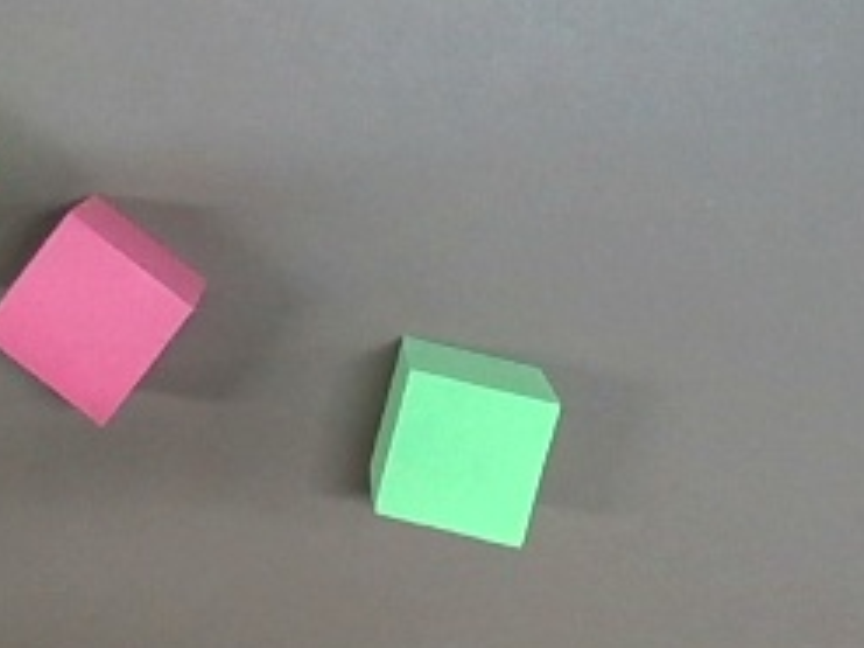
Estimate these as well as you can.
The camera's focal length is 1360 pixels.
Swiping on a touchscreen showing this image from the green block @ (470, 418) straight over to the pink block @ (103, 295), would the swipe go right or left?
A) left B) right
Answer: A)
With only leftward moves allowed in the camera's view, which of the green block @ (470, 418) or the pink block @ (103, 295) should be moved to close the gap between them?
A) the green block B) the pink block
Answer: A)
